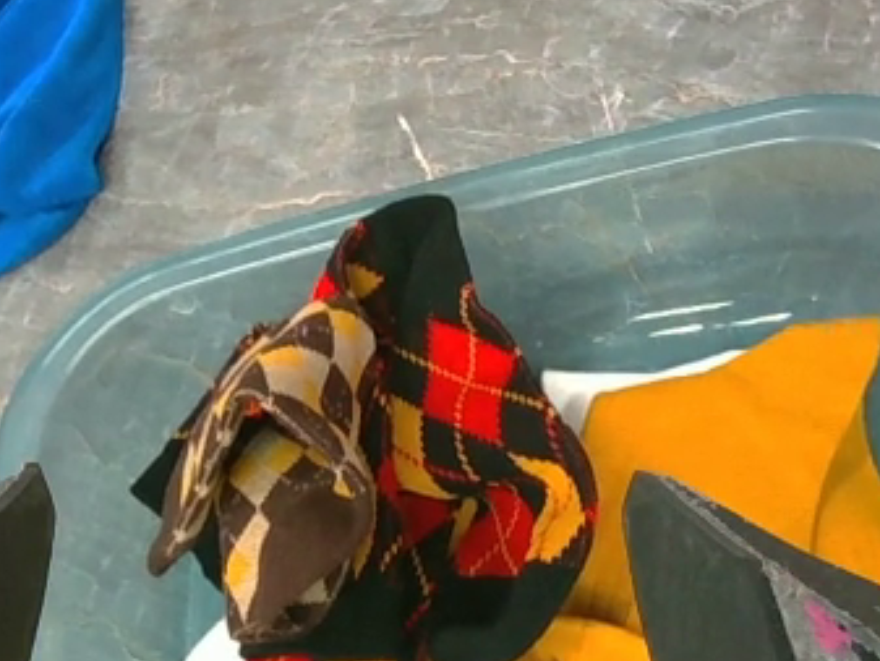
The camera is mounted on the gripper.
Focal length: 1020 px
**Question:** Please say distance from gripper finger tip until the black-red-yellow argyle sock at <487, 435>. Give it in centimetres. Tell me briefly.
**Answer:** 17.3 cm.

**Question:** How far sideways must you move the gripper to be aligned with the brown argyle sock at <278, 474> (centimetres)? Tell me briefly.
**Answer:** 2.1 cm left, roughly.

**Question:** how far forward must the claw go to be level with the brown argyle sock at <278, 474>
Give it in centimetres. Tell me briefly.
**Answer:** Approximately 10.6 cm.

